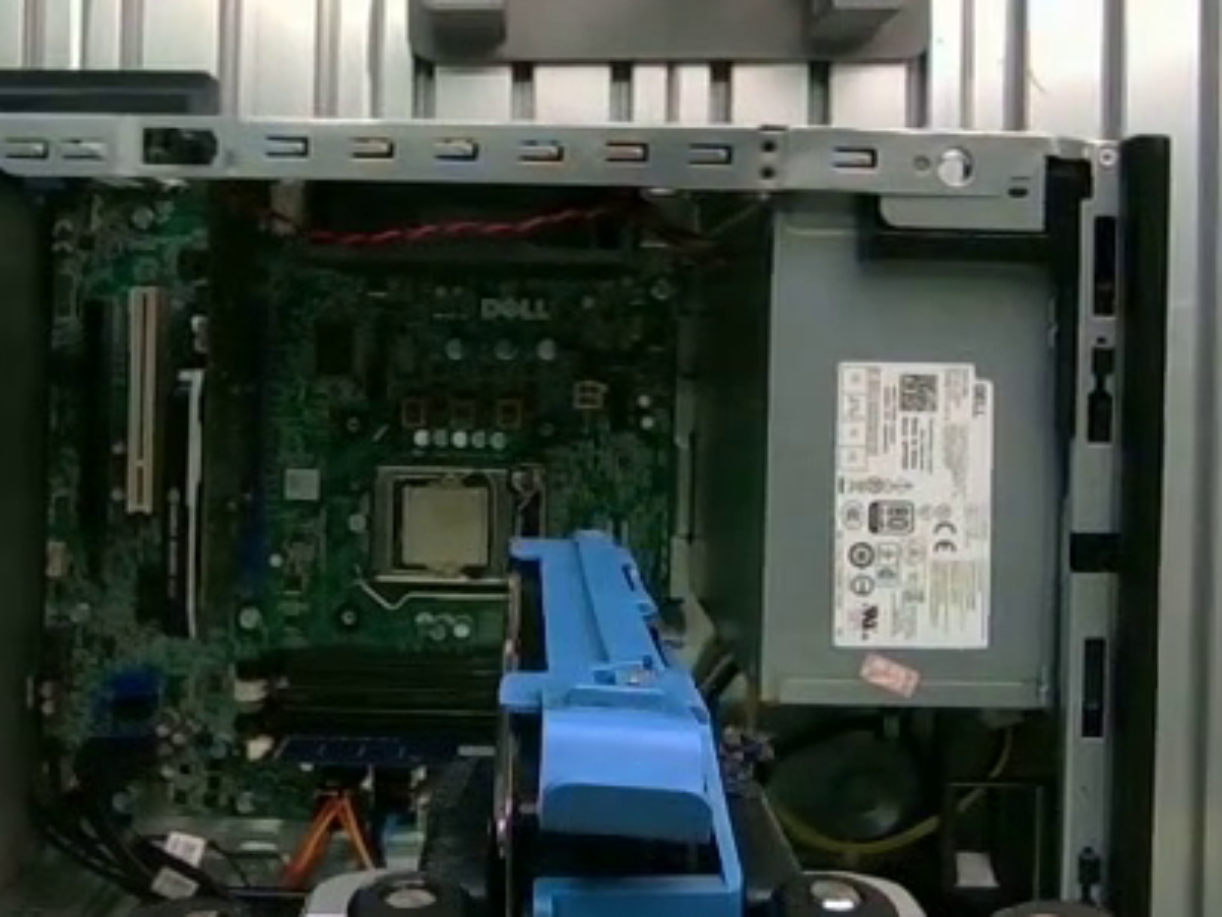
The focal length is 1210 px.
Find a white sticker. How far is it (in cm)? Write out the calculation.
Location: (912, 421)
Edge pixels: (910, 648), (915, 365)
Size in the image = √((915 - 910)² + (648 - 365)²) = 283 px
True size ≈ 7.7 cm
Distance = focal length × true size / size in the image = 1210 × 7.7 / 283 = 32.9 cm
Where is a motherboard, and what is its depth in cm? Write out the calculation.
Location: (312, 421)
Edge pixels: (50, 497), (674, 517)
Size in the image = √((674 - 50)² + (517 - 497)²) = 624 px
True size ≈ 24.3 cm
Distance = focal length × true size / size in the image = 1210 × 24.3 / 624 = 47.1 cm
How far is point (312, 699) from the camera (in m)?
0.460
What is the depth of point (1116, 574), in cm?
31.6
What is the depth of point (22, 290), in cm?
43.9
